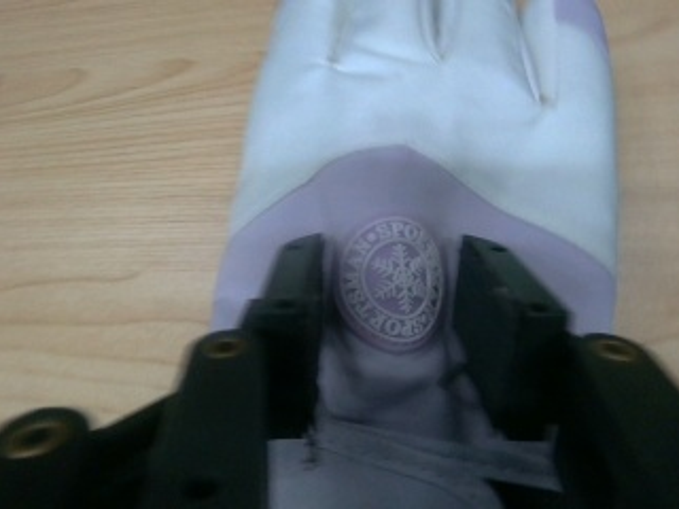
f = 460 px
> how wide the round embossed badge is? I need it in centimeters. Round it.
2
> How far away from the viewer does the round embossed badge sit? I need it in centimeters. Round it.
10
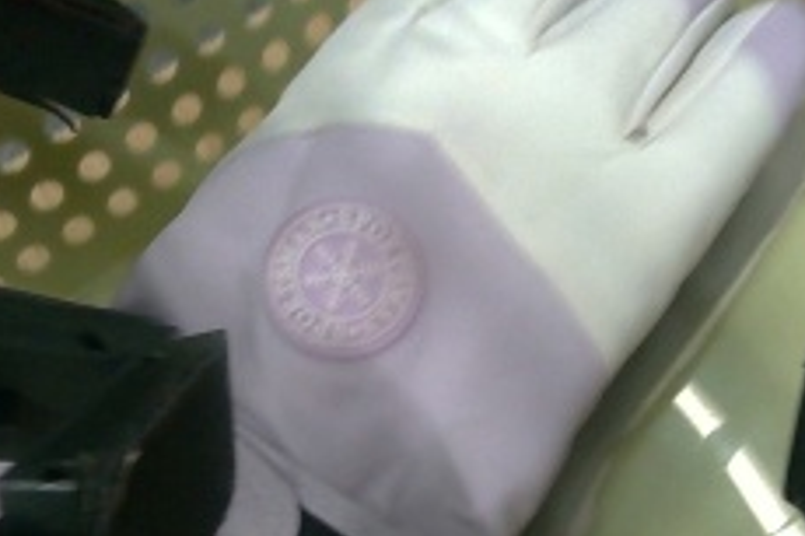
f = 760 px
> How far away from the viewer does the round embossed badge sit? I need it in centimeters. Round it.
14
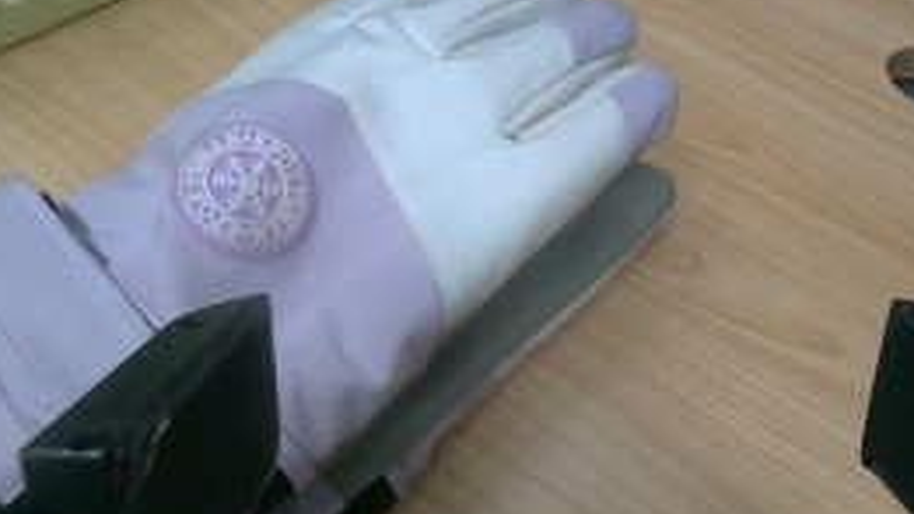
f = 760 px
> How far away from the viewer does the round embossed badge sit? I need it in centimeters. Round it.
16
